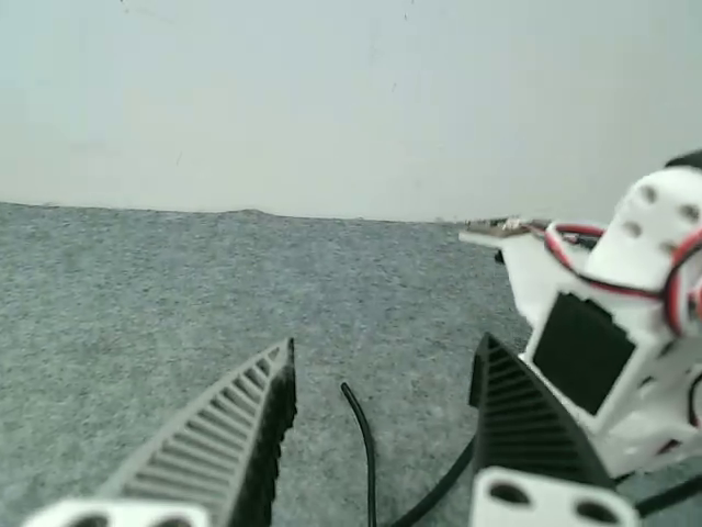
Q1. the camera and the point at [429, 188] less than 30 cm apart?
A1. No.

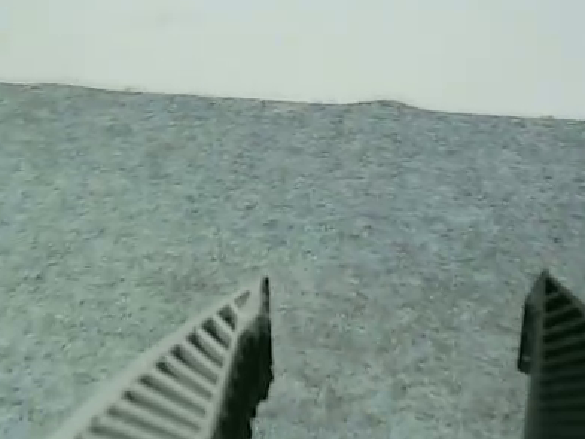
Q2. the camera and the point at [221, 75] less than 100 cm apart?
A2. Yes.

